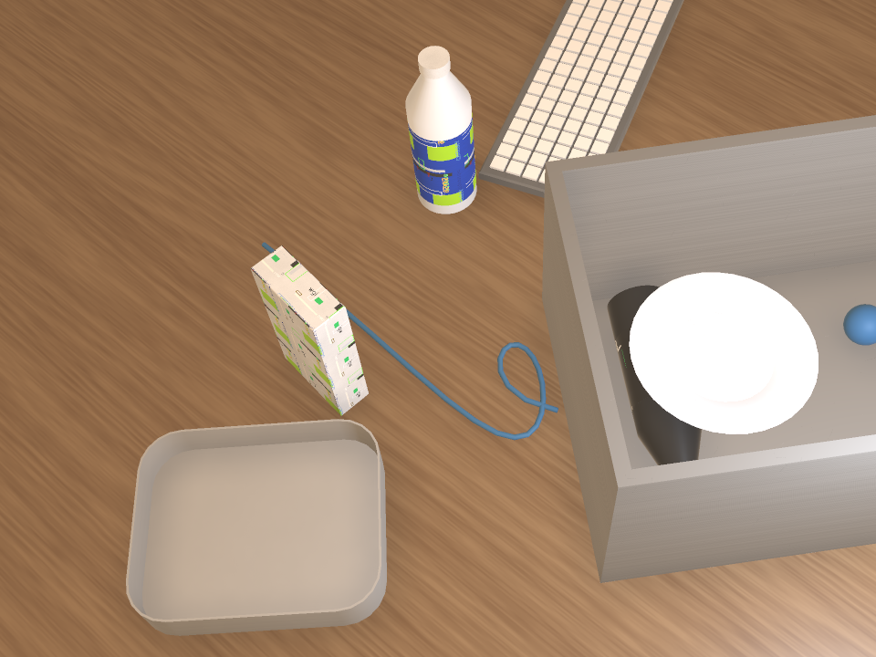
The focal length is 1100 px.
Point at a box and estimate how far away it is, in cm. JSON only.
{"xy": [311, 328], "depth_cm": 93.5}
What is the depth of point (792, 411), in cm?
96.7
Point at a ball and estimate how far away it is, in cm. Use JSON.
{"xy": [861, 324], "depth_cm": 104.3}
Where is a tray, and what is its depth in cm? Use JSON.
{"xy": [258, 528], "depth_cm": 101.8}
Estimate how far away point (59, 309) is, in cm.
116.1
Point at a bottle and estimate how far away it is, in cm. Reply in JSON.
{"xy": [441, 135], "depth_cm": 107.9}
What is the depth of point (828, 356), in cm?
106.8
